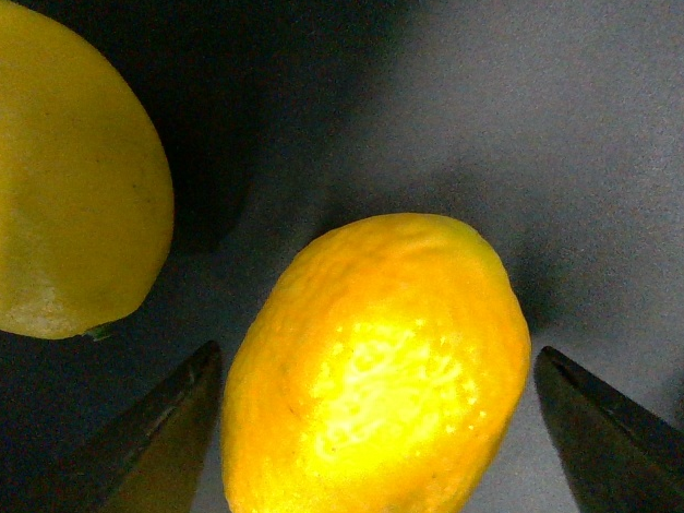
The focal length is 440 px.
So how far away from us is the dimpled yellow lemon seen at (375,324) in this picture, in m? 0.069 metres
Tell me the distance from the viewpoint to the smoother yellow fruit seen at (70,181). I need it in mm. 83 millimetres
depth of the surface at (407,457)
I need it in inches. 2.7 inches
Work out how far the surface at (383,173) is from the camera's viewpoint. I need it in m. 0.111 metres
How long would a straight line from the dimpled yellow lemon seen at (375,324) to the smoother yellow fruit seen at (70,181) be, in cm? 6.4 centimetres
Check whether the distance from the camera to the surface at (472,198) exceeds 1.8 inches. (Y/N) Y
